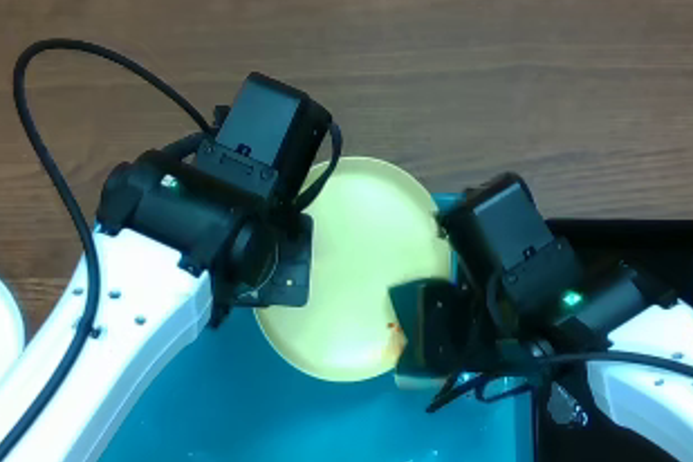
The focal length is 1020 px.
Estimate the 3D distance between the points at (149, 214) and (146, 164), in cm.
3.2
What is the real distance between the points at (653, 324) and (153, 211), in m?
0.273
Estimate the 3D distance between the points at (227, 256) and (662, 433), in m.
0.248
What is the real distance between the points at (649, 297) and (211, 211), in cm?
24.7
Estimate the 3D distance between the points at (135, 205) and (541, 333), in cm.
24.5
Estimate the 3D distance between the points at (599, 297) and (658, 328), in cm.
4.1
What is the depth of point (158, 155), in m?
0.537
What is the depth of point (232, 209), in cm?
51.7
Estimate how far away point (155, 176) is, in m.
0.525
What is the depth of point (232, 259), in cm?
53.2
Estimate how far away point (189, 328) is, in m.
0.517
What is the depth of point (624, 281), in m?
0.583
